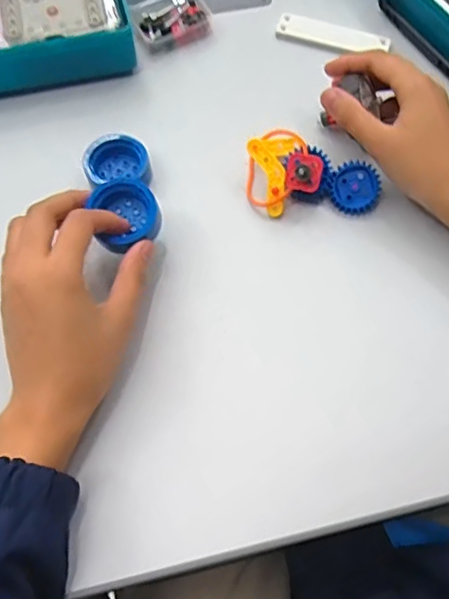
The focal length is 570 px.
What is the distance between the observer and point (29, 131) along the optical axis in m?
0.498

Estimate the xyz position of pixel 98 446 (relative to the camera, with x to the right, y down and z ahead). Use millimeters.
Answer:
(-80, 94, 363)

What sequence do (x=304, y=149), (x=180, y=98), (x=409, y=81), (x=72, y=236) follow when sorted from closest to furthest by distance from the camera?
(x=72, y=236)
(x=409, y=81)
(x=304, y=149)
(x=180, y=98)

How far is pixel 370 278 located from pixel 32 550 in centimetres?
28.3

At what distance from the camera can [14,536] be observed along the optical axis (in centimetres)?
29.3

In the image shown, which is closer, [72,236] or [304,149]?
[72,236]

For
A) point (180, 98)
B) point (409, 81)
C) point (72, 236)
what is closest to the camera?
point (72, 236)

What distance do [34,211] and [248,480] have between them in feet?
0.729

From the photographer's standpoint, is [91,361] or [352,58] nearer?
[91,361]

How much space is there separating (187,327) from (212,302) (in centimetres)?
2.5

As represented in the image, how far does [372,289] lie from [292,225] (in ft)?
0.253

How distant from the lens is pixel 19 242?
0.356 m

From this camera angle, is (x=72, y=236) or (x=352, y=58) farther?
(x=352, y=58)

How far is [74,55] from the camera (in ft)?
1.523

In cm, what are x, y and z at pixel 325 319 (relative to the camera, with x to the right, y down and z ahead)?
(7.4, 1.5, 41.0)

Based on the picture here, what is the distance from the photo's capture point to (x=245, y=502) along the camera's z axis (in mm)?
369

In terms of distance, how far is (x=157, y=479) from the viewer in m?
0.366

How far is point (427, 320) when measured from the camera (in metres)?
0.403

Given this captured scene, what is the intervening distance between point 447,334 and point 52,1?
40.6 cm

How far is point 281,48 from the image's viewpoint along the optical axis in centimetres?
50.3

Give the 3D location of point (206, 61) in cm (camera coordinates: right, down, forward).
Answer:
(-1.5, -20.8, 50.3)

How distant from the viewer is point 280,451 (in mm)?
379

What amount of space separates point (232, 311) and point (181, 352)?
0.157ft
